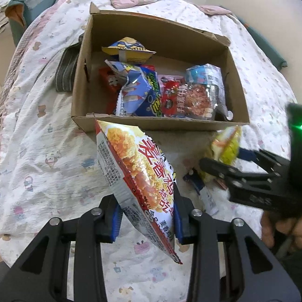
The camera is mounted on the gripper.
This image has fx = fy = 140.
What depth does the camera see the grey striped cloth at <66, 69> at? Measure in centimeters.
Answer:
Roughly 20.5 cm
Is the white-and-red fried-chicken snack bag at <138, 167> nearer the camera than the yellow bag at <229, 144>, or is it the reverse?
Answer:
The white-and-red fried-chicken snack bag
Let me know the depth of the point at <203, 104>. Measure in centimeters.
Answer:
Roughly 20.5 cm
